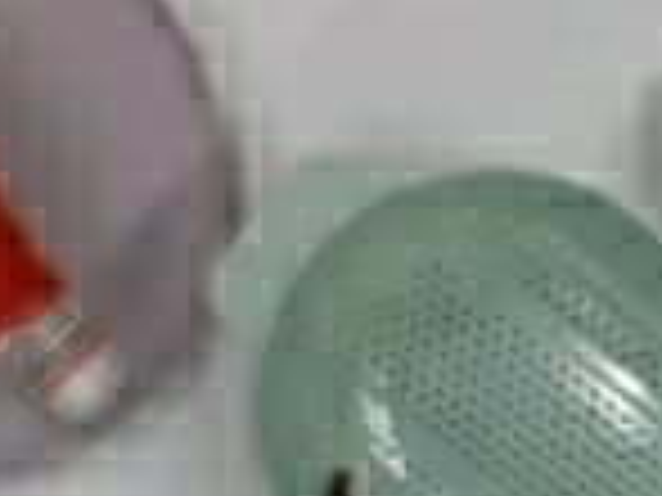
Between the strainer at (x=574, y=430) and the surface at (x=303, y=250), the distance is 0.127 metres.
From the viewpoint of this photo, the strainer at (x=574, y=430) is 0.520 metres away.
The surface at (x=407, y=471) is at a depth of 0.524 metres.
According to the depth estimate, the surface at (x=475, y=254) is 0.526 metres from the camera.
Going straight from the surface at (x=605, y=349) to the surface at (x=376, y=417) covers 0.090 metres.
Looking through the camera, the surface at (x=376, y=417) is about 0.526 metres away.
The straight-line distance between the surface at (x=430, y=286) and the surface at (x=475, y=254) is 0.021 metres.
